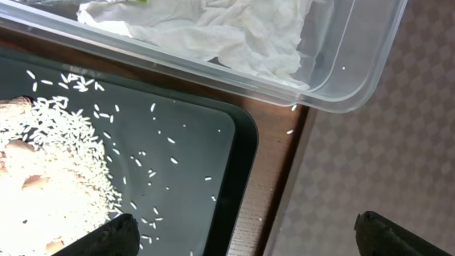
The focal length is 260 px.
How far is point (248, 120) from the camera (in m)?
0.218
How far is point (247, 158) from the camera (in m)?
0.222
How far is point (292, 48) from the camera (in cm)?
20.8
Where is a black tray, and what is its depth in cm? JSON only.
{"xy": [210, 128], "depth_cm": 21.7}
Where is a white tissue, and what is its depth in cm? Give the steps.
Position in the image: (237, 25)
Edge pixels: (92, 25), (299, 38)
Size in pixels = sqrt((299 - 92)^2 + (38 - 25)^2) = 207 px
True size: about 14.8 cm
Distance = focal length * true size / size in pixels = 260 * 14.8 / 207 = 18.6 cm
